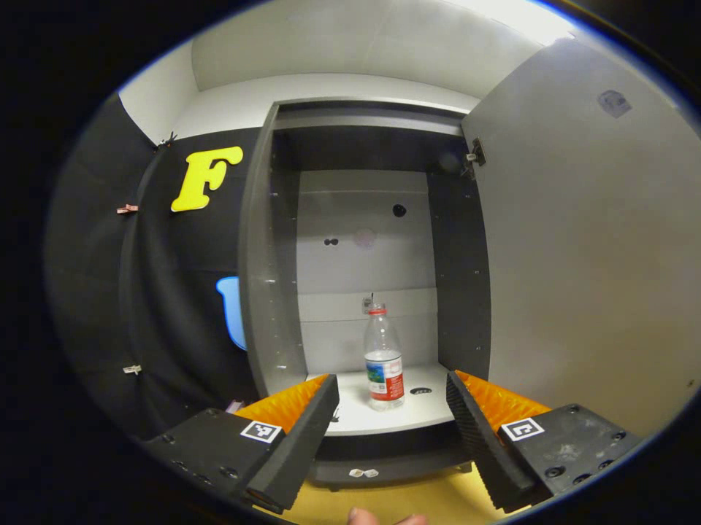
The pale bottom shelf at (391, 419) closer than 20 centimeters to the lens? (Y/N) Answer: N
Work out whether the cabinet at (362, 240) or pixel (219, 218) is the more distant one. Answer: pixel (219, 218)
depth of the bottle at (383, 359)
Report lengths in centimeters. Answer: 34.2 centimeters
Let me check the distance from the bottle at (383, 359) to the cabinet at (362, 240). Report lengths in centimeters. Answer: 34.4 centimeters
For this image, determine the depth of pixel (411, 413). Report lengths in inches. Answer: 12.8 inches
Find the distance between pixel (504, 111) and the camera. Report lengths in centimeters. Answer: 21.8 centimeters
